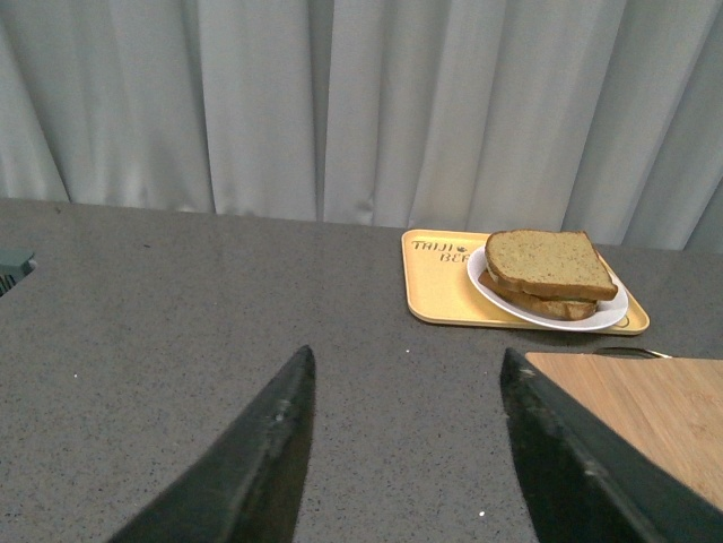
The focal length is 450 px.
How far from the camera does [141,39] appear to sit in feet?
2.007

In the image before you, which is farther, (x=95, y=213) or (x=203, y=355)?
(x=95, y=213)

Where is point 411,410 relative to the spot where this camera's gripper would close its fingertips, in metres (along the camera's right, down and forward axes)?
(0.038, 0.107, 0.328)

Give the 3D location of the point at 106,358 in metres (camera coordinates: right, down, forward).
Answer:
(-0.267, 0.084, 0.471)

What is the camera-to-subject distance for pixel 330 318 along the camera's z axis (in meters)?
0.548

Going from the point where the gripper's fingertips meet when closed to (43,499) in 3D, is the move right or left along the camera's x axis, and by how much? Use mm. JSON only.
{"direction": "left", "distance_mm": 252}

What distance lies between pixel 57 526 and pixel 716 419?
57.6cm

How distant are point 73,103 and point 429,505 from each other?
749 mm

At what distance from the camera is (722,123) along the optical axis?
2.132ft

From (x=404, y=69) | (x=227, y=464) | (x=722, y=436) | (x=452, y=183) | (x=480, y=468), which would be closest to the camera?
(x=227, y=464)

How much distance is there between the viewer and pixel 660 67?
0.613 meters

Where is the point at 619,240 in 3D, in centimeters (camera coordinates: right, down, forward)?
(43.7, -6.4, 75.7)

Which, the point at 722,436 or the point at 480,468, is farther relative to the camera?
the point at 722,436

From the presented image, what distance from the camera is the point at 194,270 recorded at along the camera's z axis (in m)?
0.621

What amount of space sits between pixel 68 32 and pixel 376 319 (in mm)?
592

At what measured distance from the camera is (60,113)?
2.299 feet

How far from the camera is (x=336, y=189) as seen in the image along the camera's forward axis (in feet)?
2.398

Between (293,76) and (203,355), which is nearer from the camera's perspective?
(203,355)

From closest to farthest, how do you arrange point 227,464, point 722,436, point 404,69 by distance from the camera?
point 227,464
point 722,436
point 404,69

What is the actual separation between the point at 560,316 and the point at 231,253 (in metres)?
0.455

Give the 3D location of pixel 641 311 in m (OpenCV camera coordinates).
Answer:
(0.367, 0.044, 0.586)

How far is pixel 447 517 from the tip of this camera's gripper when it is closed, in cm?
29.5

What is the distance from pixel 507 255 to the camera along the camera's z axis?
0.561 metres

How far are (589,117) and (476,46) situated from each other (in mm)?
201

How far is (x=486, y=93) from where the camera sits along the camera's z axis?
62.1 cm

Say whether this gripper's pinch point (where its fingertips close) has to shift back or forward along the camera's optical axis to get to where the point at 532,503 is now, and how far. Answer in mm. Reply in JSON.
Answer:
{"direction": "back", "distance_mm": 18}

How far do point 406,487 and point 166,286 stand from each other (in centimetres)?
39.9
